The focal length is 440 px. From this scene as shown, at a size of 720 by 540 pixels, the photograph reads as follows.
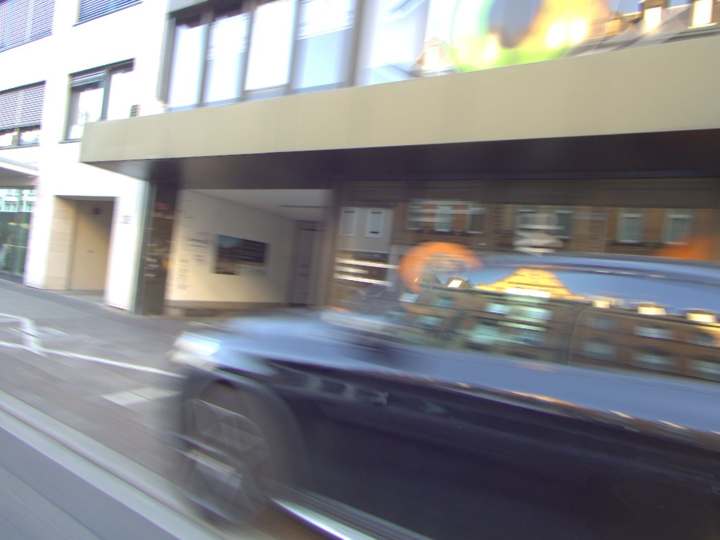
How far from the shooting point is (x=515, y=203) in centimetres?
672

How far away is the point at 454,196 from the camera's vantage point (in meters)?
7.09

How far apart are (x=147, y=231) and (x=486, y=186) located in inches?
302

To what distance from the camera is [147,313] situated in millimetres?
10223

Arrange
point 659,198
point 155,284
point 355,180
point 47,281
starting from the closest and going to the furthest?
point 659,198
point 355,180
point 155,284
point 47,281

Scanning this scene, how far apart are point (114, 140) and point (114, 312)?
3.93 m

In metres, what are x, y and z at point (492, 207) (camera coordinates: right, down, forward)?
(1.84, -0.83, 6.20)

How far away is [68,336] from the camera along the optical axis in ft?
23.9

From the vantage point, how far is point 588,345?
5.82 feet

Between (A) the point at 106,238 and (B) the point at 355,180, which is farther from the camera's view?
(A) the point at 106,238

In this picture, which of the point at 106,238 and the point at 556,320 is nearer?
the point at 556,320

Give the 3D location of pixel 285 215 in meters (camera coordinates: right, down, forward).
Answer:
(-2.20, -1.55, 13.17)

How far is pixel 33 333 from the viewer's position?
7194 millimetres

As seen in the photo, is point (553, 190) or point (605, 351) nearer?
point (605, 351)

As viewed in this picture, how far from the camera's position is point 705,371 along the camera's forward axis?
1.53m

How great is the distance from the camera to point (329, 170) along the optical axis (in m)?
6.81

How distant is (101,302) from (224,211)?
4.02m

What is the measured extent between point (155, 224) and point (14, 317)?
3204mm

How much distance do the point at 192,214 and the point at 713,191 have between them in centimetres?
1014

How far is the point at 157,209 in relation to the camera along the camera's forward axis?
10123mm

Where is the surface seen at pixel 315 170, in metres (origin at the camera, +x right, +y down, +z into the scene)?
(-0.69, -1.46, 6.87)

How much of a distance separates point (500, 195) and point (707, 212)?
2491 mm

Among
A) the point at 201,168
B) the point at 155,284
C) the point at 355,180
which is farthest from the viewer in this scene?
the point at 201,168
